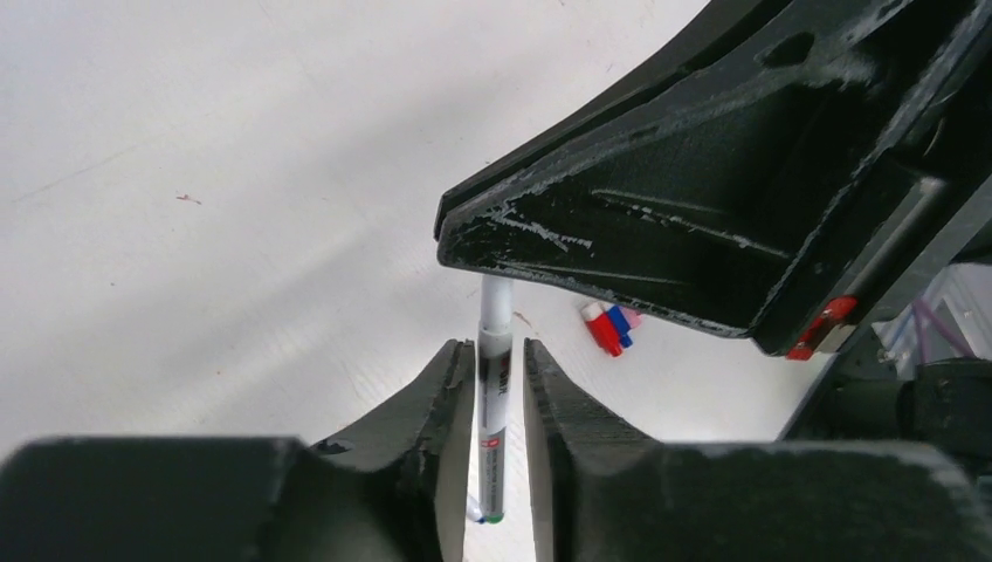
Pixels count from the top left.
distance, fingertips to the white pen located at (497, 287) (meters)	0.031
